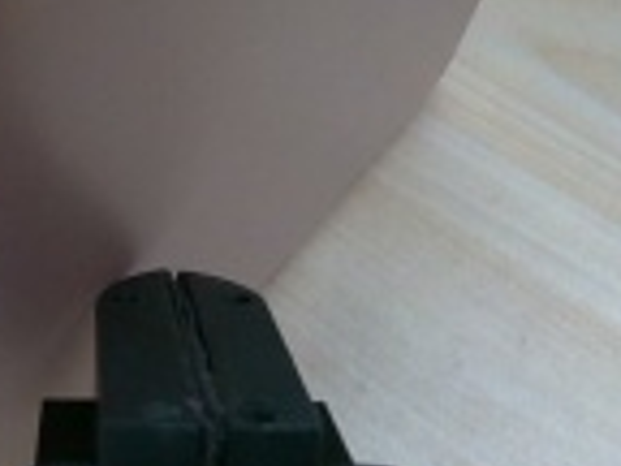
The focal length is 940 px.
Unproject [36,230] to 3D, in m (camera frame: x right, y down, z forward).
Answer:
(-0.024, 0.000, 0.078)

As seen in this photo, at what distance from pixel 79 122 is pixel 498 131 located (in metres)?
0.15

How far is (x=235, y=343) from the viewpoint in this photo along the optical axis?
90mm

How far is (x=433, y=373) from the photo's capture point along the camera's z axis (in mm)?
176

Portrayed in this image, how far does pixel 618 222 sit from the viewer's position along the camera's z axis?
0.662 feet

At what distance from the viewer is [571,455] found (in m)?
0.17

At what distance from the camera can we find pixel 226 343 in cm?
9.0

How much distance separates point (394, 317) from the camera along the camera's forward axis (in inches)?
7.13

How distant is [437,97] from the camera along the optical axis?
8.34 inches

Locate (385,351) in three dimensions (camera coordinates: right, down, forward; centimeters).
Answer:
(1.3, 2.2, 17.7)

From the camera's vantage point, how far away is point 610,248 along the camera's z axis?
19.8 cm

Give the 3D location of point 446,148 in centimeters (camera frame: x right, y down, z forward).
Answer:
(2.6, -1.7, 20.5)

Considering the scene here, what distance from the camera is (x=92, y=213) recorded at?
0.08 metres
